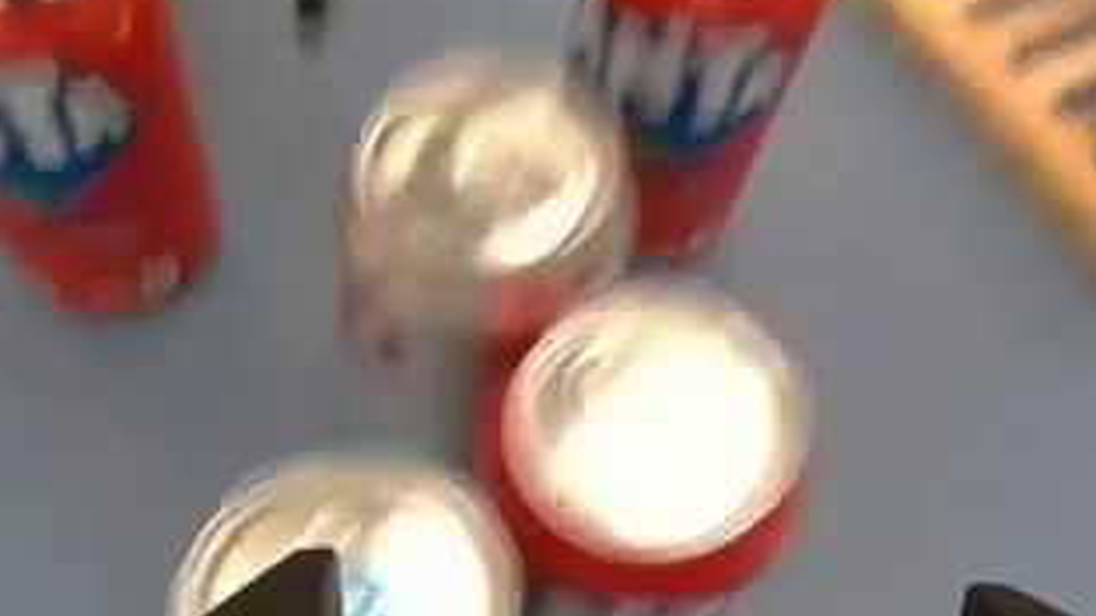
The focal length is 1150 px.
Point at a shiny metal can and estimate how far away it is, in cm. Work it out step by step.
Pixel: (646, 435)
Endpoints: (503, 400), (732, 595)
Apparent span = √((732 − 503)² + (595 − 400)²) = 301 px
True span ≈ 5.5 cm
Distance = focal length × true span ÷ apparent span = 1150 × 5.5 ÷ 301 = 21.0 cm
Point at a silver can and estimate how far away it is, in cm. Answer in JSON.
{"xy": [372, 505], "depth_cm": 16.6}
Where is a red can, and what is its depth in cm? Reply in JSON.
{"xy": [54, 68], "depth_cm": 25.3}
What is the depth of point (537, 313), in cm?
23.6
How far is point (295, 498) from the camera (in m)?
0.165
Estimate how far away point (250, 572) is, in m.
0.158
